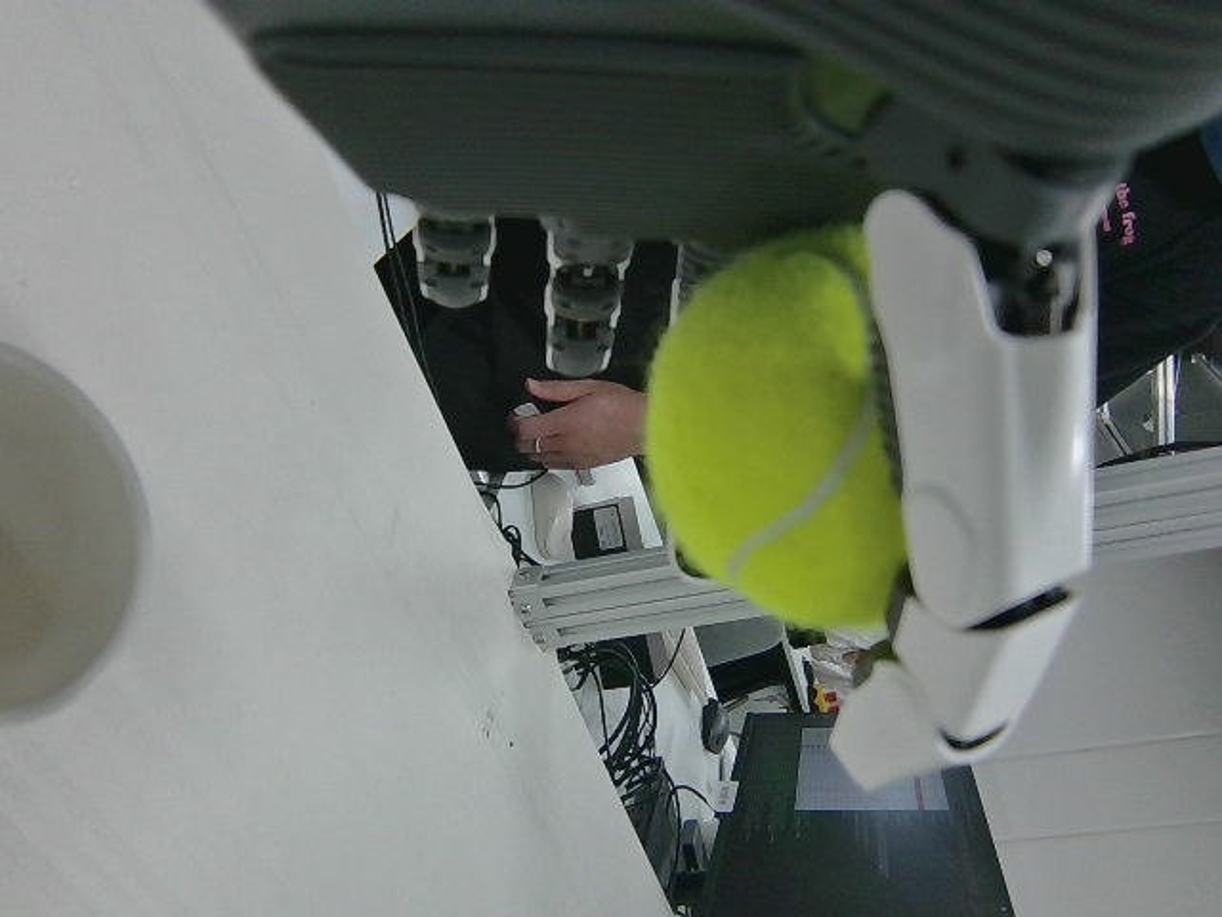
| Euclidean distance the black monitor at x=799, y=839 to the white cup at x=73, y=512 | 98.8 centimetres |
